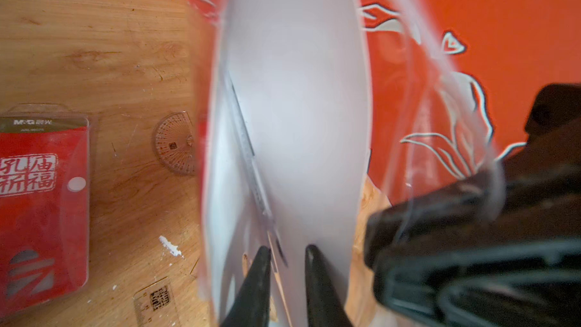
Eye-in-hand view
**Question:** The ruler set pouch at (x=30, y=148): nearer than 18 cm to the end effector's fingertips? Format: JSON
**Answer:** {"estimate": false}

